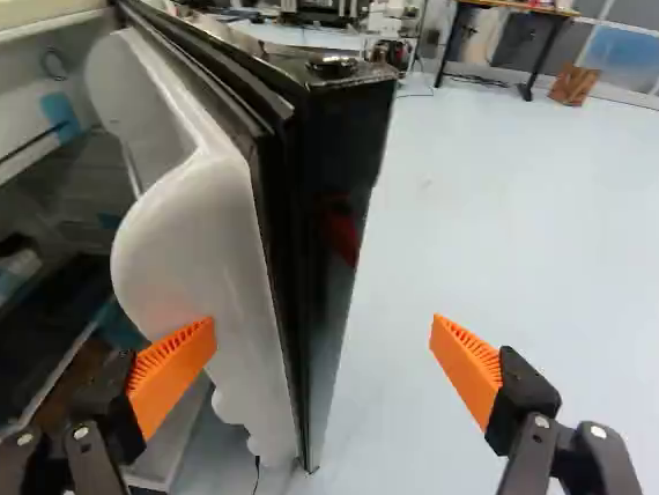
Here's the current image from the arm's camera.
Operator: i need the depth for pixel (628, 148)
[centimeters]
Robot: about 213.6 centimeters
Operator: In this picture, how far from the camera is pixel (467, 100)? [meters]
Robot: about 2.688 meters
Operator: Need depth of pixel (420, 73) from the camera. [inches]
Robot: about 128.8 inches
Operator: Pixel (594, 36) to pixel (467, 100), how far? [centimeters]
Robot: about 144.8 centimeters
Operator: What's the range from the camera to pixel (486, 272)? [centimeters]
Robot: about 114.1 centimeters
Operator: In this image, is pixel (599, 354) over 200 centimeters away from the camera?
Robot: nope
